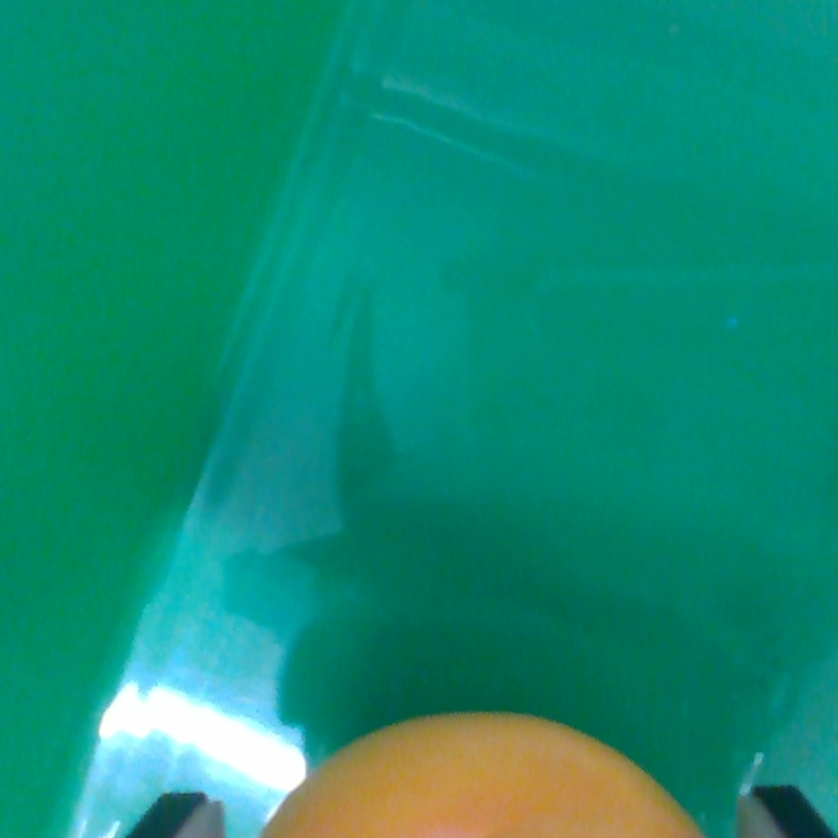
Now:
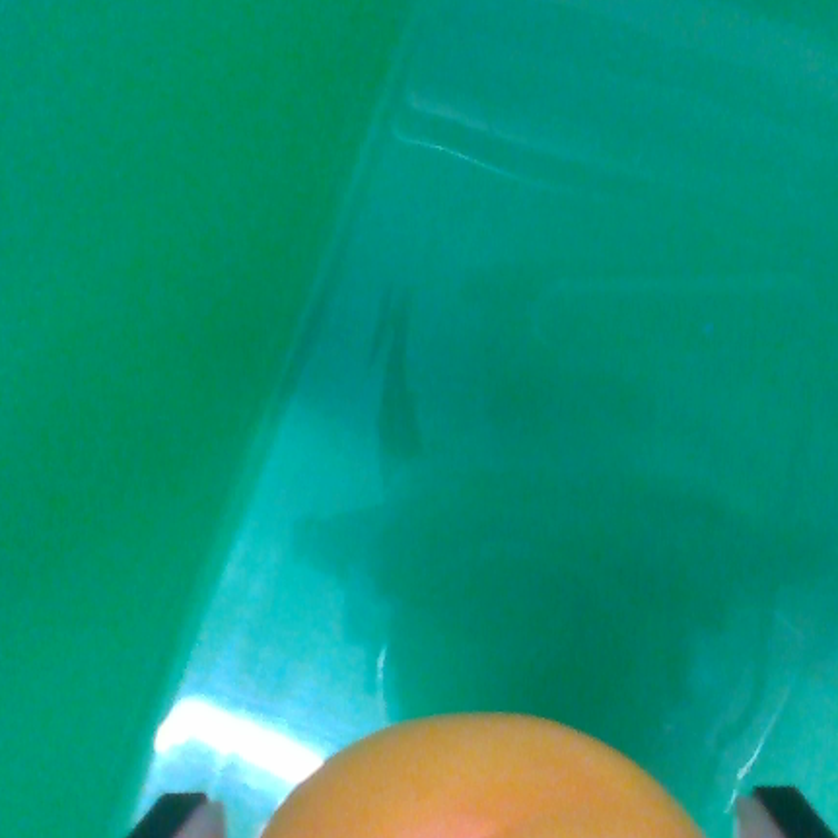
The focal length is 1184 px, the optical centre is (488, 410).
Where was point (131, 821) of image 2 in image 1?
[70, 821]
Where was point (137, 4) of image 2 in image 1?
out of view
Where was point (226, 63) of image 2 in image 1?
out of view
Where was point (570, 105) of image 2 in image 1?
out of view
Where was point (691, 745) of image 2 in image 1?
[726, 733]
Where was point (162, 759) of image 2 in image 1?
[106, 748]
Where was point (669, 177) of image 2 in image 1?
[705, 59]
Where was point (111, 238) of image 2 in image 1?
[2, 69]
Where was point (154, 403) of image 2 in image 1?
[77, 307]
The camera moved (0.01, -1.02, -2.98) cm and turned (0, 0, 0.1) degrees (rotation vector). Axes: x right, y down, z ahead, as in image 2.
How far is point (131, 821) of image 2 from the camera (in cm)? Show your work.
In image 1: (70, 821)
Lens distortion: small
With the camera's turn undone = (70, 821) rotated by (0, 0, -0.1) degrees = (71, 822)
Shift in x = 71 - 131 = -60 px
Pixels from centre = 71 - 488 = -417 px
Depth = (focal length * move right - pixels from centre * move ahead) / shift = (1184 * 0.01 - (-417) * (-2.98)) / (-60) = (11.84 - 1242.66) / (-60) = -1230.82 / (-60) = 20.5 cm
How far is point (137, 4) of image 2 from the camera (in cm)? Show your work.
In image 1: out of view, so can't triangulate
Depth: about 12.2 cm
